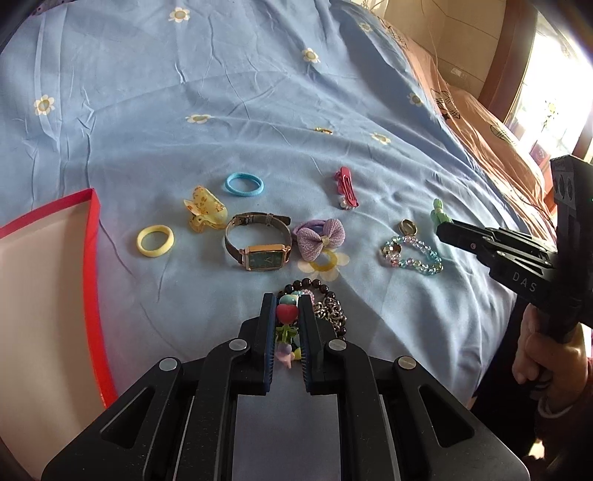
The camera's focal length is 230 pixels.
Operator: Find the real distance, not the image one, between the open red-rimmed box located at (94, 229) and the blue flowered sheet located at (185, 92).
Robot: 31.7 cm
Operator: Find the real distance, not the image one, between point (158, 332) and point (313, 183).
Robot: 22.0 cm
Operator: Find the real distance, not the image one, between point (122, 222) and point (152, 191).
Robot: 5.2 cm
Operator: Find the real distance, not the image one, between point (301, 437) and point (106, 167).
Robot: 35.7 cm
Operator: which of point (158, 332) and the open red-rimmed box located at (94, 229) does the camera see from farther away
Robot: the open red-rimmed box located at (94, 229)
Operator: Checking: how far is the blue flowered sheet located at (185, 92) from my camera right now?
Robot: 33.0 cm
